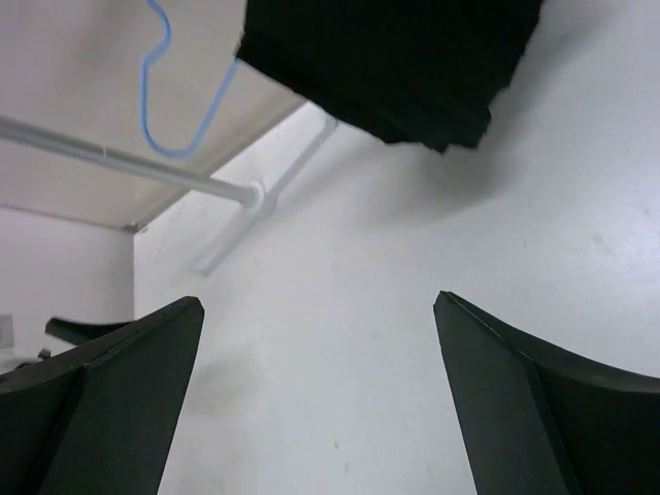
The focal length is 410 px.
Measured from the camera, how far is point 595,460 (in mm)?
62

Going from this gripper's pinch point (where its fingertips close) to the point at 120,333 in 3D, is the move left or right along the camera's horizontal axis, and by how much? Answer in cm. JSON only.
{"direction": "left", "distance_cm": 5.1}

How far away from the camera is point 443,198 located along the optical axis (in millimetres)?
463

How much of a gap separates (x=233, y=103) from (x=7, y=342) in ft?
1.502

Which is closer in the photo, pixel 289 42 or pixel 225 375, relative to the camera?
pixel 289 42

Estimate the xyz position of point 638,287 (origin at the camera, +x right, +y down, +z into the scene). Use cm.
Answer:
(25.6, 3.1, 33.6)

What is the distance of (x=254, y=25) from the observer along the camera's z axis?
0.838ft

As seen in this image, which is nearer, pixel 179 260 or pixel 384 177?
pixel 384 177

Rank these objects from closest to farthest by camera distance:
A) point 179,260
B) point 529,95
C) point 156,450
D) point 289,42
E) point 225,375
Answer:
point 156,450, point 289,42, point 529,95, point 225,375, point 179,260

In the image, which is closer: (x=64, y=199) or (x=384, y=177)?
(x=384, y=177)

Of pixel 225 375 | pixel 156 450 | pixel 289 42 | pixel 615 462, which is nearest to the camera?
pixel 615 462

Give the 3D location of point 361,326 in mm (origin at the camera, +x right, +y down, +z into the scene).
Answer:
(36, 94, 506)

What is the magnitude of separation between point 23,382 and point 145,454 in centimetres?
4.3

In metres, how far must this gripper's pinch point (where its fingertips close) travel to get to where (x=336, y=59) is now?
0.196

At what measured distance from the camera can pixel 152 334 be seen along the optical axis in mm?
109

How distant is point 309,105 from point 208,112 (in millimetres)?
172

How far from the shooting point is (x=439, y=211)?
18.29 inches

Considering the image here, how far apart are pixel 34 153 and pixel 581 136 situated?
815mm

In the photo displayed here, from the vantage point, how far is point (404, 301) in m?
0.473

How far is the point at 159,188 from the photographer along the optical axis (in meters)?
0.868

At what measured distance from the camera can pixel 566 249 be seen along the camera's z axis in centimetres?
37.5

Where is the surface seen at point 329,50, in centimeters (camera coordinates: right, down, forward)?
(-0.2, -13.4, 27.1)

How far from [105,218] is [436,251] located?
2.678ft

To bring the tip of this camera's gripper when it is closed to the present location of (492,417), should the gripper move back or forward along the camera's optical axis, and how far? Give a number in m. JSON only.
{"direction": "back", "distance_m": 0.051}

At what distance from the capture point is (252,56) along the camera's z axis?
0.269m

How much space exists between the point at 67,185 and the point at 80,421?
34.65 inches

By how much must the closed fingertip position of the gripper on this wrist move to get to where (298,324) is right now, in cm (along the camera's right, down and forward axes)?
(-4.2, 8.4, 42.5)
